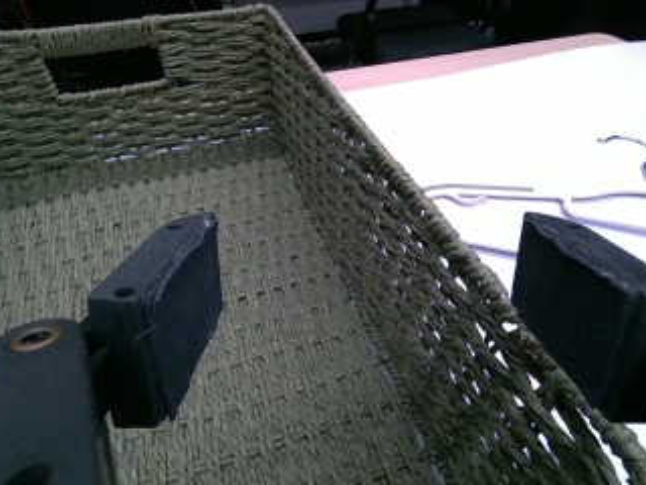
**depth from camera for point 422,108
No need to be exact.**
Approx. 19 inches.

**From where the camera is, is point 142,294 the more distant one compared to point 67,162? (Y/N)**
N.

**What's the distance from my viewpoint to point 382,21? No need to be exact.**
Approx. 54 inches.

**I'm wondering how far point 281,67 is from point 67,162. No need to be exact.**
Approx. 8 inches.

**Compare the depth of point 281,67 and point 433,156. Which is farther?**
Point 433,156.

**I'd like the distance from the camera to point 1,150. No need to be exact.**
Approx. 14 inches.

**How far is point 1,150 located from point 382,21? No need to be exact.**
Approx. 50 inches.

